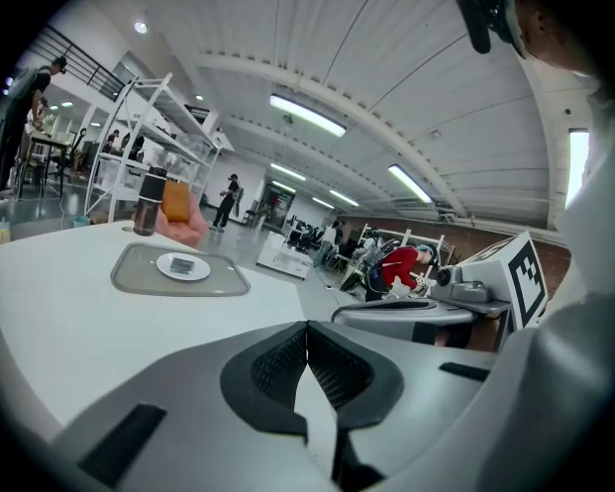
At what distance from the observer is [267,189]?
4.67 m

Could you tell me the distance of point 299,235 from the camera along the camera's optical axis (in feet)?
16.11

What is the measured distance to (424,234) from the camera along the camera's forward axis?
3437mm

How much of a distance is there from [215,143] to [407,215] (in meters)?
5.16

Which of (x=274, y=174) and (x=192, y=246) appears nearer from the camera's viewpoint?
(x=192, y=246)

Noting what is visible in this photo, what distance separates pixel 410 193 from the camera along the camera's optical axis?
333.7cm

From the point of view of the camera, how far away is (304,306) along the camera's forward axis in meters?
1.98

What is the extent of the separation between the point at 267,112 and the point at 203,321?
3723 mm

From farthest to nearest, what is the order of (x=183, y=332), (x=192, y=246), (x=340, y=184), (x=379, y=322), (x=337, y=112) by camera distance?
1. (x=340, y=184)
2. (x=337, y=112)
3. (x=192, y=246)
4. (x=183, y=332)
5. (x=379, y=322)

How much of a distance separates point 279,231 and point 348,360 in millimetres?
5003

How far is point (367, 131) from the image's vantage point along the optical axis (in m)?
1.98

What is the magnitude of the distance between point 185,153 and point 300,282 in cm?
293.5

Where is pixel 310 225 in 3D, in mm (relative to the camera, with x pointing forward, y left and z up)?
(5042, -100, 707)

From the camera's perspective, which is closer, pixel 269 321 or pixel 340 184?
pixel 269 321

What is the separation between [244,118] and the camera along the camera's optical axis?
2826mm

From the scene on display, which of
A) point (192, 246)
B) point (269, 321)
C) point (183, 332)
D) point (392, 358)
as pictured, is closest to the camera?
point (392, 358)

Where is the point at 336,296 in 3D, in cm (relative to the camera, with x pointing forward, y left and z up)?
(275.5, -54.9, -96.7)

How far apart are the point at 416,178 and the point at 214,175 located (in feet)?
20.08

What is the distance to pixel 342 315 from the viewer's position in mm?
106

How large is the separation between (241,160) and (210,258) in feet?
18.09

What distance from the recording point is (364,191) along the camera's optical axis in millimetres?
4406

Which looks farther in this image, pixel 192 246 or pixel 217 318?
pixel 192 246

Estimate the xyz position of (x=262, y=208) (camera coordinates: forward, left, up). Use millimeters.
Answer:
(4741, 1465, 1243)
